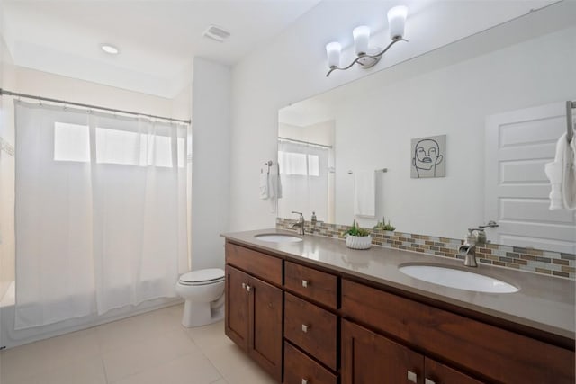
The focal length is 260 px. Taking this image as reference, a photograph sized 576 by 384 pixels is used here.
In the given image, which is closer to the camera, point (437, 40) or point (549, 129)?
point (549, 129)

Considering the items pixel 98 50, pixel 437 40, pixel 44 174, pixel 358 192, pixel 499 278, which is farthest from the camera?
pixel 98 50

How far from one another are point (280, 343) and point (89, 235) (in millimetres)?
1986

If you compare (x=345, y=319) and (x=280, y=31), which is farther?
(x=280, y=31)

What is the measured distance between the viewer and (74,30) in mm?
2332

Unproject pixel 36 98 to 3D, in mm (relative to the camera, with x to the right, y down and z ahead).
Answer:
(-1997, -743, 2064)

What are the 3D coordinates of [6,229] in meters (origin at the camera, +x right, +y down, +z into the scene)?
(-2.28, 0.31, 2.11)

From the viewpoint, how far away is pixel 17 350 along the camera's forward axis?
2012 millimetres

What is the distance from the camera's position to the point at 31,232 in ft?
6.82

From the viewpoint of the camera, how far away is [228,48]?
8.68 feet

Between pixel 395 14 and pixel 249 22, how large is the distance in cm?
133

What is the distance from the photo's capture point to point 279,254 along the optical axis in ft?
4.90

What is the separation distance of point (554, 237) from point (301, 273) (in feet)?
3.51

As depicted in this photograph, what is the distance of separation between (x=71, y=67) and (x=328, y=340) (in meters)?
3.61

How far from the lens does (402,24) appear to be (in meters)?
1.42

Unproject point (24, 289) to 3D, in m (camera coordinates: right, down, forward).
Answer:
(-2.08, 0.77, 2.06)

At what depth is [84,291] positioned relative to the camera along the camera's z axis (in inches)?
91.4

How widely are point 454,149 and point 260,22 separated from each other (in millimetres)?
1881

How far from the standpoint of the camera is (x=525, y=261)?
1.10 metres

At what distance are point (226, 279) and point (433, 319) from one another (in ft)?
5.08

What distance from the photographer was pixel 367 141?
171 centimetres

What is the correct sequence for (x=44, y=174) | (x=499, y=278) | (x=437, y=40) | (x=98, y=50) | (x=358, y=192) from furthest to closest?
(x=98, y=50)
(x=44, y=174)
(x=358, y=192)
(x=437, y=40)
(x=499, y=278)

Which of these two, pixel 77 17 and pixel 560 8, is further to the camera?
pixel 77 17
